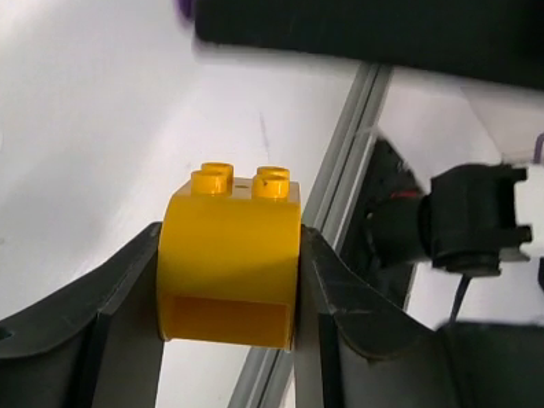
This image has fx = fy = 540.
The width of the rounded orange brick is 3.2 cm.
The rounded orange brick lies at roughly 12.3 cm from the camera.
